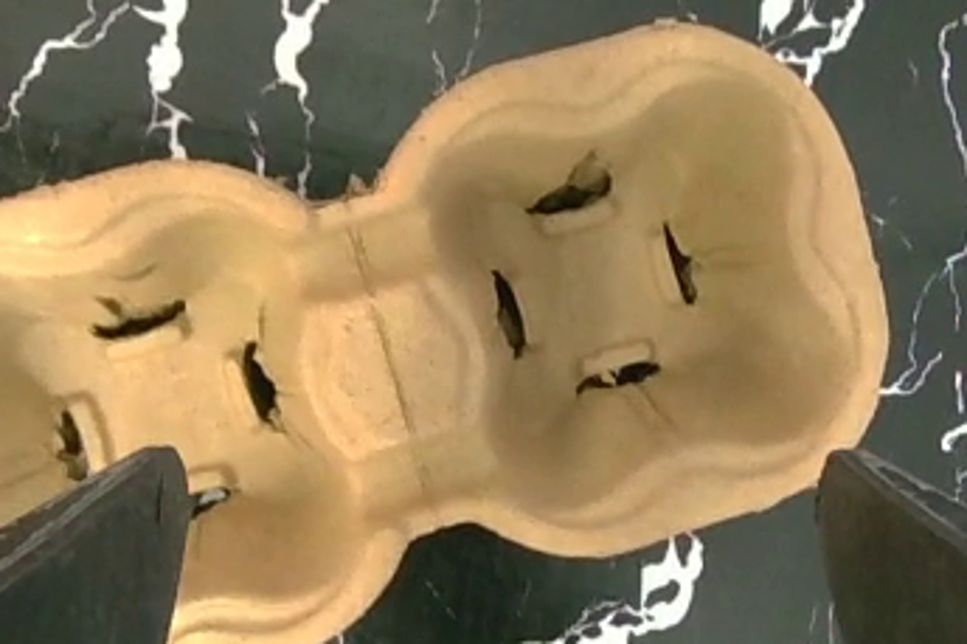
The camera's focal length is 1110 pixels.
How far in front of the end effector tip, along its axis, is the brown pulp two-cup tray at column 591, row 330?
9.5 centimeters

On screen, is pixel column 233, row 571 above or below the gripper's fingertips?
below

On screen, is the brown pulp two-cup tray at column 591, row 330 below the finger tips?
no

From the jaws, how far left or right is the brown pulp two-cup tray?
right: 2.2 centimeters

